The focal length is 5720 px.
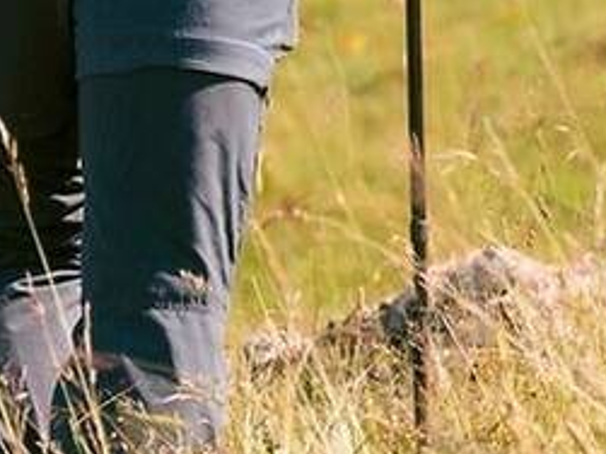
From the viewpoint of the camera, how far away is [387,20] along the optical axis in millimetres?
38700

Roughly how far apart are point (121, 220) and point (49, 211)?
31.5 inches

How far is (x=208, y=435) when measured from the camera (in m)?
8.59

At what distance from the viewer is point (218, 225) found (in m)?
8.56

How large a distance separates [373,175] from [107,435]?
78.2ft

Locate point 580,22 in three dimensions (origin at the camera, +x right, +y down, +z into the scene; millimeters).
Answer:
(1740, -1279, 35911)

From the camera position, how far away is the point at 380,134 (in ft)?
110

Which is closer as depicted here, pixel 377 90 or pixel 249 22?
pixel 249 22

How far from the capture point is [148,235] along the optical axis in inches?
333

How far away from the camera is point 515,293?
9.38m

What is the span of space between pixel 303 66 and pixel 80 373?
28707 mm

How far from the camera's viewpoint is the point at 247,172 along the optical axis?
340 inches

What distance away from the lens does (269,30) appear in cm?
848

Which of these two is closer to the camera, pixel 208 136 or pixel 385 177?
pixel 208 136

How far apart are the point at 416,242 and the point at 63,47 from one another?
2.29 m

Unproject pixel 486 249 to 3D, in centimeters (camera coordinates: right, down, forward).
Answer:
(51, 6, 1601)

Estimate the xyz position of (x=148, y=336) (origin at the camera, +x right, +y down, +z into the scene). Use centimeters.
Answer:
(-23, 16, 850)

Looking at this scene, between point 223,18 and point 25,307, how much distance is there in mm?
1200

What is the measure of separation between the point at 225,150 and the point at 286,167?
80.7 ft

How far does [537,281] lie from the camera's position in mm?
12678

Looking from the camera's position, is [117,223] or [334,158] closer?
[117,223]
